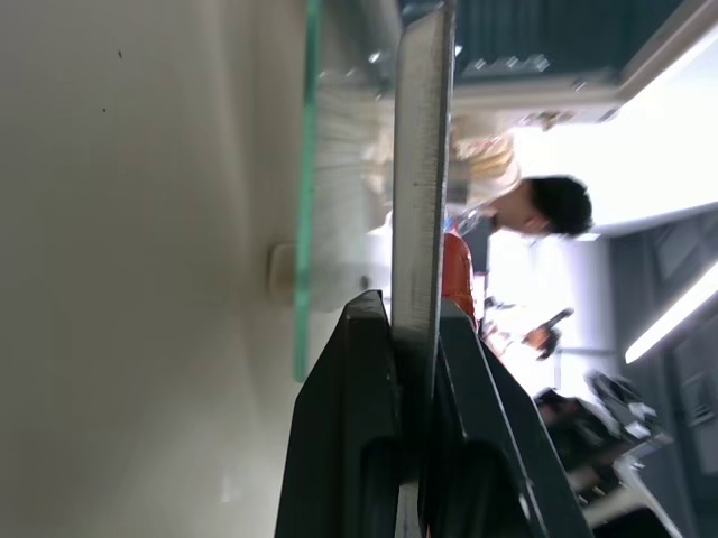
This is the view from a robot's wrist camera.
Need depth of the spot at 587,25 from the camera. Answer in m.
About 0.302 m.
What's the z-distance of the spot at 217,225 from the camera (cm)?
About 13.0 cm.
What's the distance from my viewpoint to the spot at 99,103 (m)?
About 0.092 m.
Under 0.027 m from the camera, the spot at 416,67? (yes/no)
No.
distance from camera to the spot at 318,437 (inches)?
About 2.4 in.
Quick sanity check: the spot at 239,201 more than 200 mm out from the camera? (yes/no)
No.
